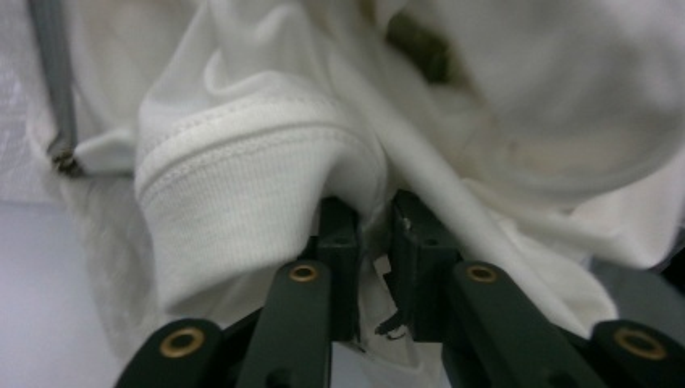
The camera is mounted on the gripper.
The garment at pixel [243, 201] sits 7.8 cm from the camera.
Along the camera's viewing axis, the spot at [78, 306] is 14.0 cm out.
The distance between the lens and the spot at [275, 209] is 7.9 cm.
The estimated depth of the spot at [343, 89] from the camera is 9.0 cm.
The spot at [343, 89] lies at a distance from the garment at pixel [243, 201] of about 3.8 cm.
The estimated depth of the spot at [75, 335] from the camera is 13.7 cm.
